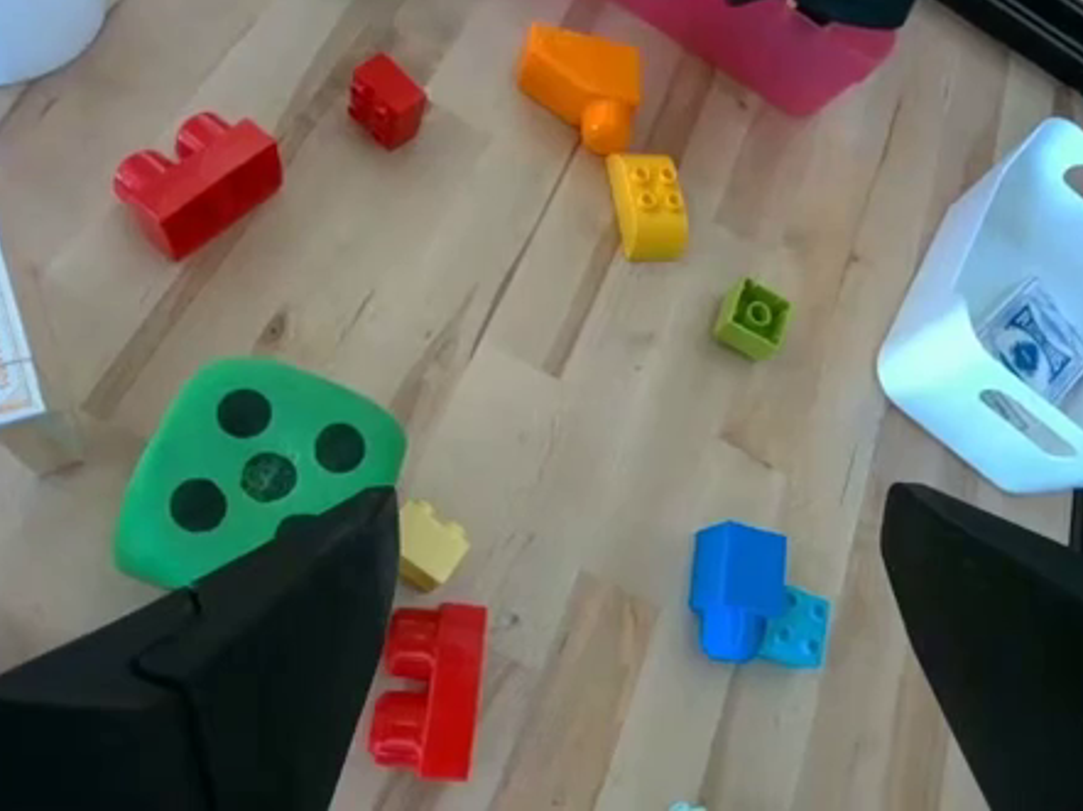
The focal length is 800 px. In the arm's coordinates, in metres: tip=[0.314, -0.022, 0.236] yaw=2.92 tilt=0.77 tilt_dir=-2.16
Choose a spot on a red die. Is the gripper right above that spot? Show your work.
Red die: pixel (388, 101)
Going straight down, the gripper lands at: (416, 620)
Error right in the image ≈ -0.030 m
Error up in the image ≈ 0.236 m
Image right, in the arm's axes = (cos(yaw), sin(yaw)) = (cos(2.92), sin(2.92)) = (-0.976, 0.220)
Image up, in the arm's axes = (-sin(yaw), cos(yaw)) = (-0.220, -0.976)
Move = error right × image right + error up × image up = -0.030 × (-0.976, 0.220) + 0.236 × (-0.220, -0.976) = (-0.023, -0.237) m
Goal = tip + move = (0.314, -0.022) + (-0.023, -0.237) = (0.291, -0.259) m
Length of the move = √((-0.023)² + (-0.237)²) = 0.238 m
Lined up (within 0.02 m)? 0.238 ≥ 0.02, so no
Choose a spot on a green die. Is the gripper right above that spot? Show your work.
Green die: pixel (273, 444)
Going straight down, the gripper lands at: (416, 620)
Error right in the image ≈ -0.058 m
Error up in the image ≈ 0.052 m
Image right, in the arm's axes = (cos(yaw), sin(yaw)) = (cos(2.92), sin(2.92)) = (-0.976, 0.220)
Image up, in the arm's axes = (-sin(yaw), cos(yaw)) = (-0.220, -0.976)
Move = error right × image right + error up × image up = -0.058 × (-0.976, 0.220) + 0.052 × (-0.220, -0.976) = (0.045, -0.064) m
Goal = tip + move = (0.314, -0.022) + (0.045, -0.064) = (0.359, -0.086) m
Length of the move = √(0.045² + (-0.064)²) = 0.078 m
Lined up (within 0.02 m)? 0.078 ≥ 0.02, so no
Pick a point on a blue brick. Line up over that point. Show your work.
Blue brick: pixel (797, 630)
Going straight down, the gripper lands at: (416, 620)
Error right in the image ≈ 0.175 m
Error up in the image ≈ -0.002 m
Image right, in the arm's axes = (cos(yaw), sin(yaw)) = (cos(2.92), sin(2.92)) = (-0.976, 0.220)
Image up, in the arm's axes = (-sin(yaw), cos(yaw)) = (-0.220, -0.976)
Move = error right × image right + error up × image up = 0.175 × (-0.976, 0.220) + (-0.002) × (-0.220, -0.976) = (-0.170, 0.040) m
Goal = tip + move = (0.314, -0.022) + (-0.170, 0.040) = (0.144, 0.018) m
Length of the move = √((-0.170)² + 0.040²) = 0.175 m
Lined up before the move (within 0.02 m)? 0.175 ≥ 0.02, so no
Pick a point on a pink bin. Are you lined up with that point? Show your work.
Pink bin: pixel (797, 60)
Going straight down, the gripper lands at: (416, 620)
Error right in the image ≈ 0.199 m
Error up in the image ≈ 0.318 m
Image right, in the arm's axes = (cos(yaw), sin(yaw)) = (cos(2.92), sin(2.92)) = (-0.976, 0.220)
Image up, in the arm's axes = (-sin(yaw), cos(yaw)) = (-0.220, -0.976)
Move = error right × image right + error up × image up = 0.199 × (-0.976, 0.220) + 0.318 × (-0.220, -0.976) = (-0.264, -0.267) m
Goal = tip + move = (0.314, -0.022) + (-0.264, -0.267) = (0.050, -0.289) m
Length of the move = √((-0.264)² + (-0.267)²) = 0.375 m
Lined up (within 0.02 m)? 0.375 ≥ 0.02, so no
